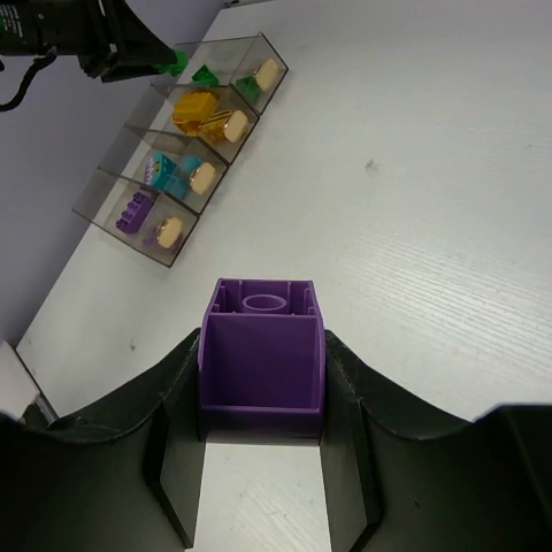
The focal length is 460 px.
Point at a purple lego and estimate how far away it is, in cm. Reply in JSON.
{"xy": [261, 339], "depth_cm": 12.0}
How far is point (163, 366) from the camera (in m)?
0.109
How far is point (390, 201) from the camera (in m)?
0.425
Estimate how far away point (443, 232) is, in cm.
38.0
